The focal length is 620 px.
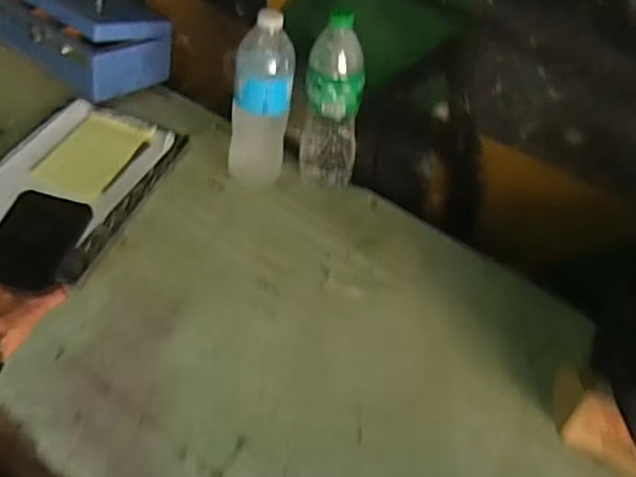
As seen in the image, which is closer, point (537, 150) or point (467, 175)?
point (537, 150)

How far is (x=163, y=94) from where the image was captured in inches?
41.83

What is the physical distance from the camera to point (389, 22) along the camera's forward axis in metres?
0.786

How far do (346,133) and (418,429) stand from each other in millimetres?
437

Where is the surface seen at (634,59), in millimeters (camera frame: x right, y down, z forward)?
(323, -182, 628)

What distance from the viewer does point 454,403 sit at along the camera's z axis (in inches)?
28.76

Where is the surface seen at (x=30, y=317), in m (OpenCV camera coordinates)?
(-0.256, 0.071, 0.553)

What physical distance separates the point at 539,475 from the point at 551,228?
30.2 centimetres

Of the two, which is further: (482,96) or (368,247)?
(368,247)

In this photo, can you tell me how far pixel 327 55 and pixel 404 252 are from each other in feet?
0.942

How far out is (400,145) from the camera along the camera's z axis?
0.896 metres

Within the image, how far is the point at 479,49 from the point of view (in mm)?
730

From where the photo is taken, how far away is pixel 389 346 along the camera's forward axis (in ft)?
2.525

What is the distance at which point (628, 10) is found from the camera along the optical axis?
603 mm

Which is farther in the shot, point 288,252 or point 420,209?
point 420,209

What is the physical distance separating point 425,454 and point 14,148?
2.328ft

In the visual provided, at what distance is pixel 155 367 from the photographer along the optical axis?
734 millimetres

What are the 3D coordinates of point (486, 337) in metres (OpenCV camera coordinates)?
(0.216, 0.126, 0.785)

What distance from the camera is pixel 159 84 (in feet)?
3.547

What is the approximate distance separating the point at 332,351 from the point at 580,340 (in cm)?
31.2

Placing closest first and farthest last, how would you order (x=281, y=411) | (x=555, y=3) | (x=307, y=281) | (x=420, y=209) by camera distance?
(x=555, y=3), (x=281, y=411), (x=307, y=281), (x=420, y=209)

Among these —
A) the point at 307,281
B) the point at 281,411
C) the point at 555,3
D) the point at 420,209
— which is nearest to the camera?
the point at 555,3

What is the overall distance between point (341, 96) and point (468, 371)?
392mm
